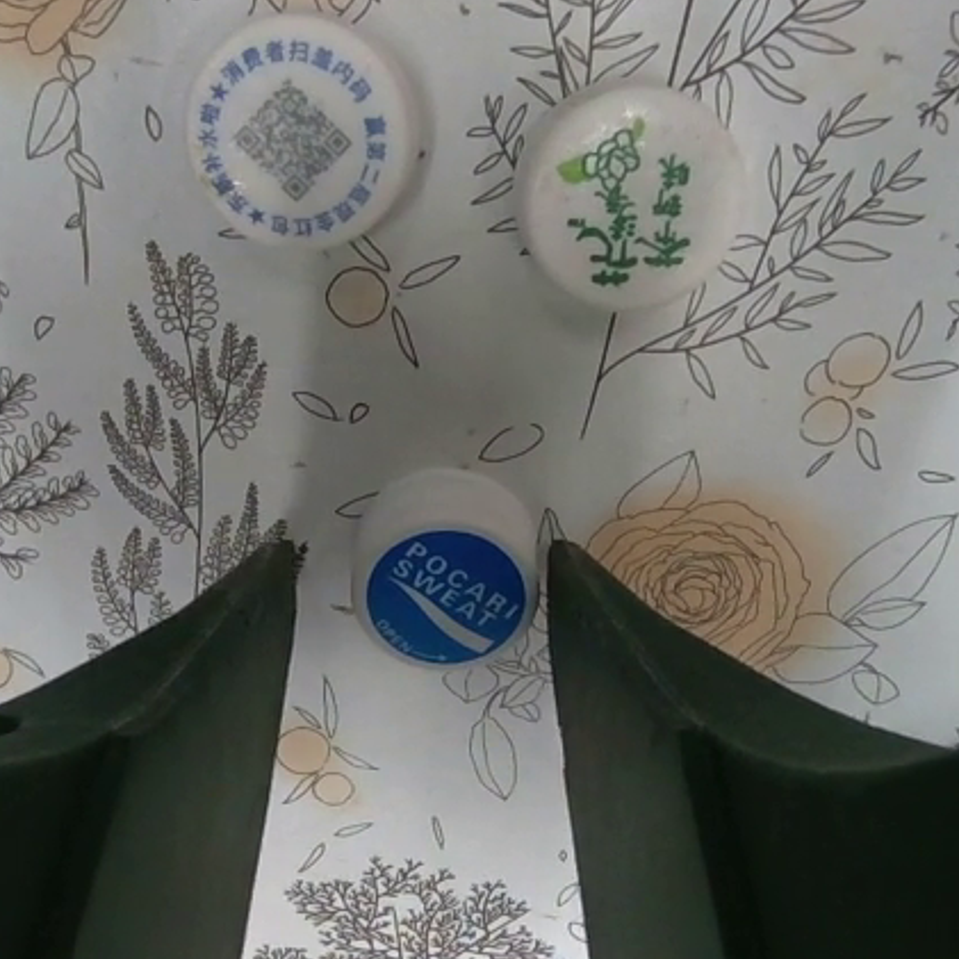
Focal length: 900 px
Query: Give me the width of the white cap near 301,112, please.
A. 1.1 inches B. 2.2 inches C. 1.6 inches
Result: A. 1.1 inches
